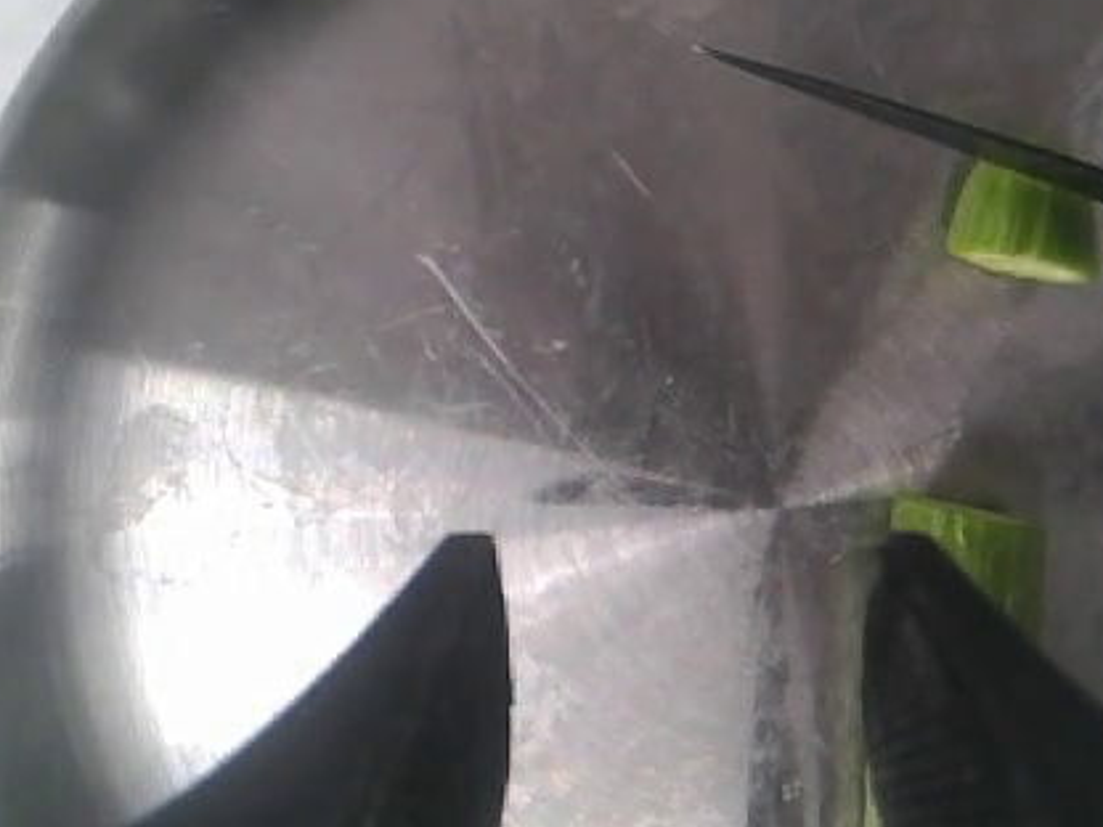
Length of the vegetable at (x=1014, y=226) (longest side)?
24 mm, roughly.
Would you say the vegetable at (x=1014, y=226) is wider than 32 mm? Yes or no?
No
